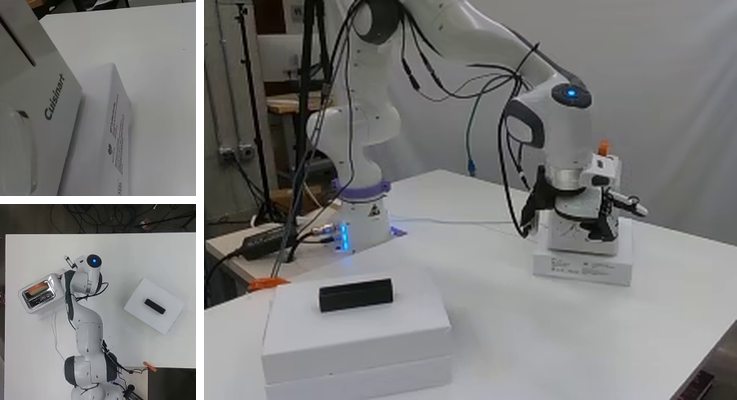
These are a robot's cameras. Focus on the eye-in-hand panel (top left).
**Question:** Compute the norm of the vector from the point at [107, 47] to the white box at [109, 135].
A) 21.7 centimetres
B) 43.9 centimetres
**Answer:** A

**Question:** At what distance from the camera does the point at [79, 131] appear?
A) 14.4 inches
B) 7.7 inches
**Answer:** B

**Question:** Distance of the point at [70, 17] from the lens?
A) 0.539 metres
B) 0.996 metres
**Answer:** A

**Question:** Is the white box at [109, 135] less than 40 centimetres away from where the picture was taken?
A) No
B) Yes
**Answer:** B

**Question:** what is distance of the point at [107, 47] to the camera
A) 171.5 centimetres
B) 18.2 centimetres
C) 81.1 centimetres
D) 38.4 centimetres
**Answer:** D

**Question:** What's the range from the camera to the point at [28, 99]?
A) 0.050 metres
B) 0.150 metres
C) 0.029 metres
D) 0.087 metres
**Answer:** B

